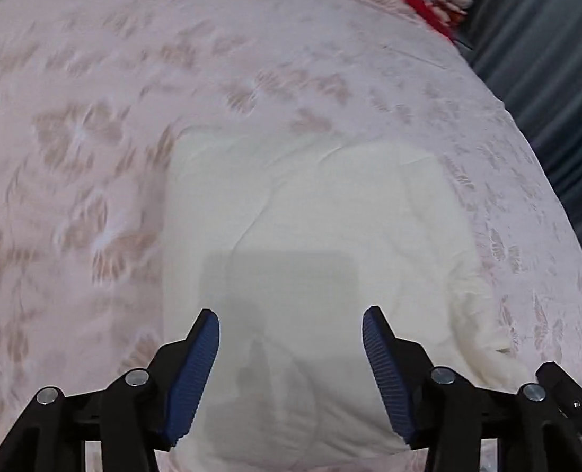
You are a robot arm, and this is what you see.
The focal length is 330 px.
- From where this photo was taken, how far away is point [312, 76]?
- ~56.7 cm
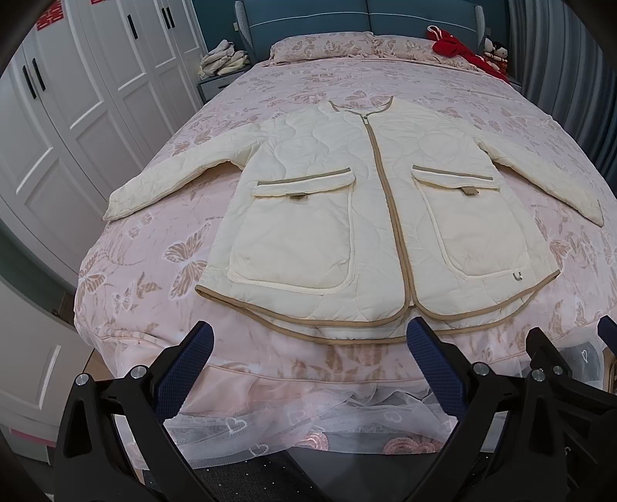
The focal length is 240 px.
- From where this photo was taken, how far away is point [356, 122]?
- ~47.8 cm
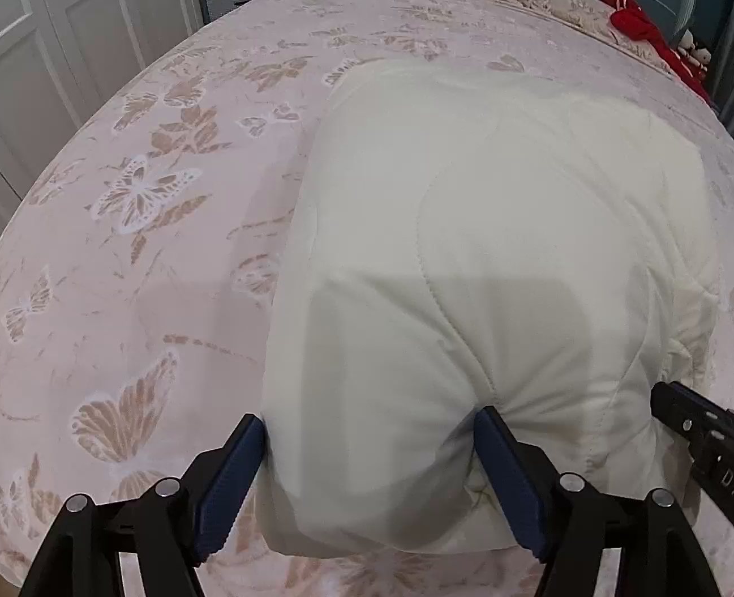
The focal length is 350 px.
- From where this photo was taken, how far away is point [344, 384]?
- ~10.3 cm
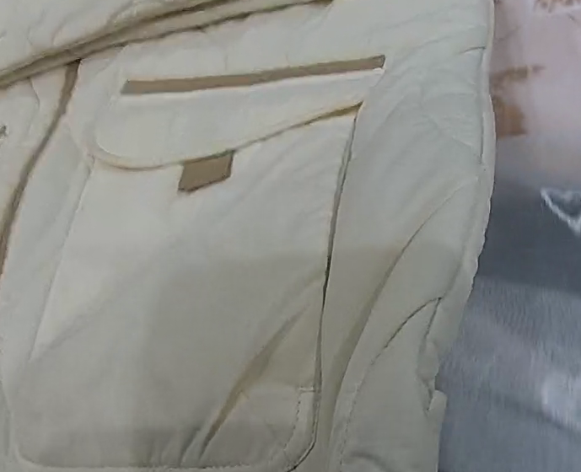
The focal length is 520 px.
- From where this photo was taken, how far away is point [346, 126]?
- ~22.1 cm
